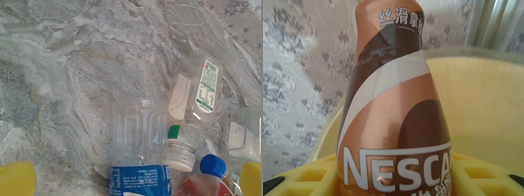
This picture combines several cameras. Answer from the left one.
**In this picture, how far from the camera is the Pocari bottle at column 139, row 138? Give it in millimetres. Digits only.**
217

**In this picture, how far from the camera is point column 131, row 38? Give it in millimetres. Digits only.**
312

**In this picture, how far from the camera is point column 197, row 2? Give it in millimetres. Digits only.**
415

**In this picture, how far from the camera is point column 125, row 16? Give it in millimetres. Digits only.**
317

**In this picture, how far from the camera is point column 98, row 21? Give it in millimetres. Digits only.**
292

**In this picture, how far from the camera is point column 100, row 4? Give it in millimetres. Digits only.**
301

